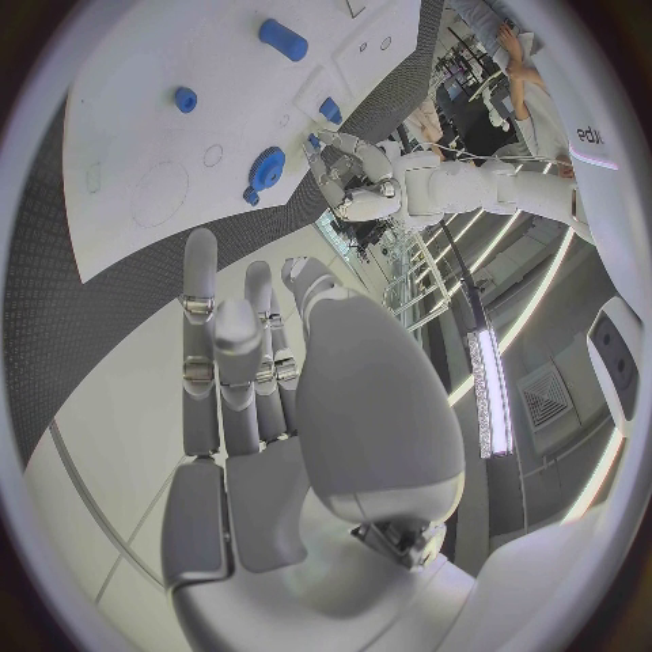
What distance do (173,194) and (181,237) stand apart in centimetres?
6.7

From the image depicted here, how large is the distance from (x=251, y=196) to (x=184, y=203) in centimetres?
10.7

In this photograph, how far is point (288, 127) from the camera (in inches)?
7.40

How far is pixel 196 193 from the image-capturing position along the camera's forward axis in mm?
159

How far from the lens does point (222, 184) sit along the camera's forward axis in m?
0.184

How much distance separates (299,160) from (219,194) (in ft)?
0.534

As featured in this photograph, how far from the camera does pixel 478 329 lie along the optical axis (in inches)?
20.38

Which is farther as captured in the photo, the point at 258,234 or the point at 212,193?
the point at 258,234

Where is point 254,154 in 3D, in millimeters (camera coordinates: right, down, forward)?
(-84, -177, 187)

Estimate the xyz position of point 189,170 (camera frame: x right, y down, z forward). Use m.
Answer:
(-0.129, -0.123, 0.129)

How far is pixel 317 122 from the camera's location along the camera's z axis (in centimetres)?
21.6

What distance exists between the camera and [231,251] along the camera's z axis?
0.353 meters

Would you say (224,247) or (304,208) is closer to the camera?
(224,247)

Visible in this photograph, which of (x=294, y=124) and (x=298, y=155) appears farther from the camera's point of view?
(x=298, y=155)

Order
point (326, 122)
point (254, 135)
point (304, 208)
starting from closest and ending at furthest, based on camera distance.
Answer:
point (254, 135), point (326, 122), point (304, 208)

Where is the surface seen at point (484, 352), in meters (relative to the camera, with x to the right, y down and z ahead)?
(0.569, 0.076, 0.479)

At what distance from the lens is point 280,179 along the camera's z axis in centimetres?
28.8

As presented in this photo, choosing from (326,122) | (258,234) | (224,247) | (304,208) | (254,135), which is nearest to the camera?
(254,135)

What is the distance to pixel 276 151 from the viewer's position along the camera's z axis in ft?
0.672

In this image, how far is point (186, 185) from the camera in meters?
0.139

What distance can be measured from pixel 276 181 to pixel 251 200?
44mm

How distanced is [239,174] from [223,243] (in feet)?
0.430

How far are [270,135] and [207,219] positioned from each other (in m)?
0.125
